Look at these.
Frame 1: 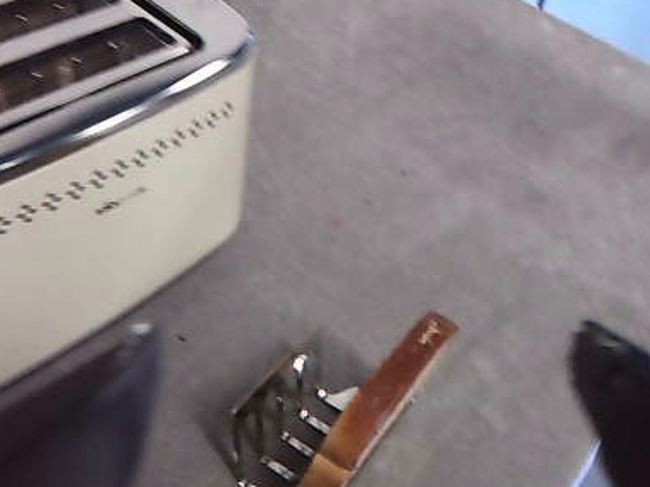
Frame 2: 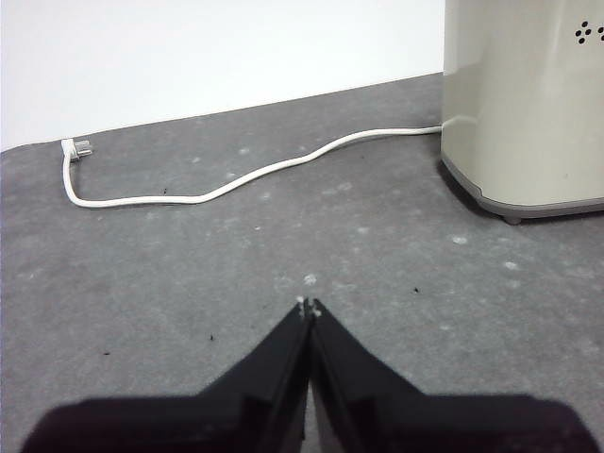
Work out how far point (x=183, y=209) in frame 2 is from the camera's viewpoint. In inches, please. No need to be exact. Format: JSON {"estimate_in": 19}
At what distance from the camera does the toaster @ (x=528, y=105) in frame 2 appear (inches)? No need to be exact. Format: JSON {"estimate_in": 11}
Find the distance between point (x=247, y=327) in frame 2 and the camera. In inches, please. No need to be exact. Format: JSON {"estimate_in": 12}
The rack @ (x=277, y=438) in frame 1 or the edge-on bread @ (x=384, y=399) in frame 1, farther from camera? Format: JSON {"estimate": "rack"}
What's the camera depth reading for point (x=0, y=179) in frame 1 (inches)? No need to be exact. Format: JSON {"estimate_in": 14}
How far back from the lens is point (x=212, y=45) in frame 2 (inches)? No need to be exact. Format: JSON {"estimate_in": 28}
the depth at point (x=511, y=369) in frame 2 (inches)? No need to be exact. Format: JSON {"estimate_in": 10}
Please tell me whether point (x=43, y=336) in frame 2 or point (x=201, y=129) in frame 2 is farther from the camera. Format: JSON {"estimate": "point (x=201, y=129) in frame 2"}
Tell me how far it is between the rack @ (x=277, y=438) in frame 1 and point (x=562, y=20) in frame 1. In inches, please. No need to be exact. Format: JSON {"estimate_in": 25}
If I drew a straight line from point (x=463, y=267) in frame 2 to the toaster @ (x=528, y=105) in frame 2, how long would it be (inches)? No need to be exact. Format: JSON {"estimate_in": 5}
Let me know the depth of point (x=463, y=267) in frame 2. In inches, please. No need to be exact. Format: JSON {"estimate_in": 13}
